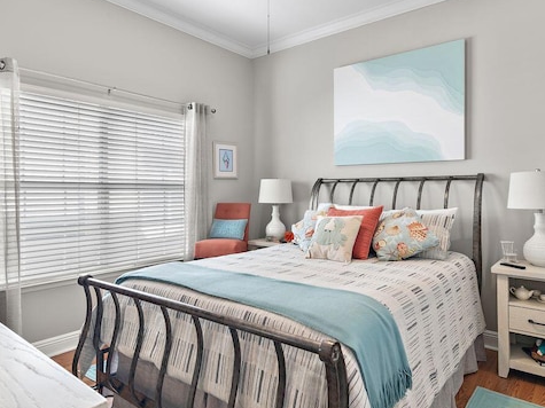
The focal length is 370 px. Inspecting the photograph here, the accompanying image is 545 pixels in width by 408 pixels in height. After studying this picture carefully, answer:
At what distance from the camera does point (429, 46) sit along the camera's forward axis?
3.09m

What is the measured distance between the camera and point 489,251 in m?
2.85

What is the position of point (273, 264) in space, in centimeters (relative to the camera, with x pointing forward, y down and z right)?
(240, 38, 1)

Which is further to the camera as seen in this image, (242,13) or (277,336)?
(242,13)

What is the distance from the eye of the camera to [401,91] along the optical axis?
3.24m

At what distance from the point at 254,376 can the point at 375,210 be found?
1.69 meters

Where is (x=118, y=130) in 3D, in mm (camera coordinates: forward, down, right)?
(3347, -654, -1343)

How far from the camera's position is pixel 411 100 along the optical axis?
10.4 feet

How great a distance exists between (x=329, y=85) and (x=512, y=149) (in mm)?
1809

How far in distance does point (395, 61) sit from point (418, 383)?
8.86 ft

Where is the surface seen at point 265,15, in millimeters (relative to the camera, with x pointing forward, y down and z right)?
(3598, -1845, -61)

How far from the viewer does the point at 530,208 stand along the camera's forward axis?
90.1 inches

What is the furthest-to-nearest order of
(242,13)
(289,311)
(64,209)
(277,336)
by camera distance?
1. (242,13)
2. (64,209)
3. (289,311)
4. (277,336)

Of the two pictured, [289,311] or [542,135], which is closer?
[289,311]

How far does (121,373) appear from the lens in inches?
80.4

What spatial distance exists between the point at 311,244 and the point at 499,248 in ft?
4.90

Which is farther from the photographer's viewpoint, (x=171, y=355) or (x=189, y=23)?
(x=189, y=23)

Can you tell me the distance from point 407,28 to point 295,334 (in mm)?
2982

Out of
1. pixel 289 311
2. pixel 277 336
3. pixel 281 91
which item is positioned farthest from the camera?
pixel 281 91

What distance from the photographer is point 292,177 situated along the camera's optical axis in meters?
4.17

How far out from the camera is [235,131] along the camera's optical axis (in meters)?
4.33

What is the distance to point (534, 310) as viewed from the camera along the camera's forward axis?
2284 millimetres

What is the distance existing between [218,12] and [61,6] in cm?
131
